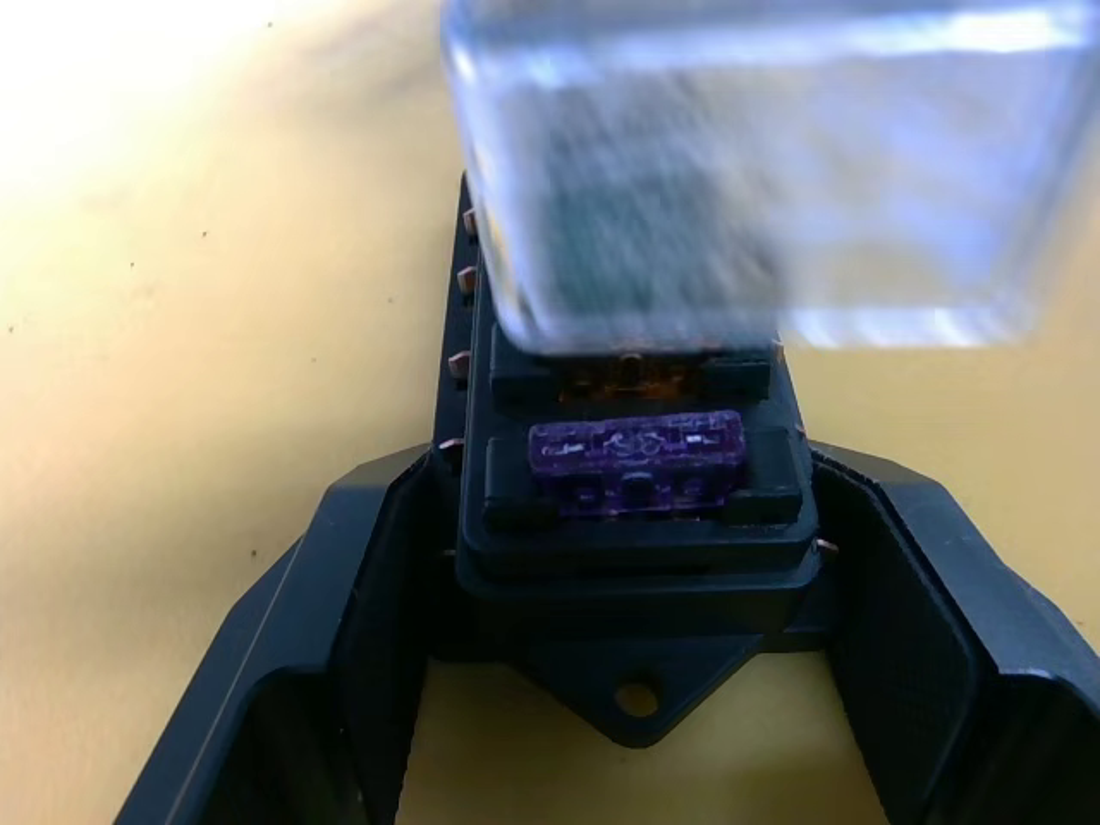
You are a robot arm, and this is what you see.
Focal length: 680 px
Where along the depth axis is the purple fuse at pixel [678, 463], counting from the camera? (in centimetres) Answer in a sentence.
The purple fuse at pixel [678, 463] is at a depth of 6.6 centimetres.
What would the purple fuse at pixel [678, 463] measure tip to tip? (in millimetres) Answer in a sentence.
Measured along its longest side, the purple fuse at pixel [678, 463] is about 21 millimetres.
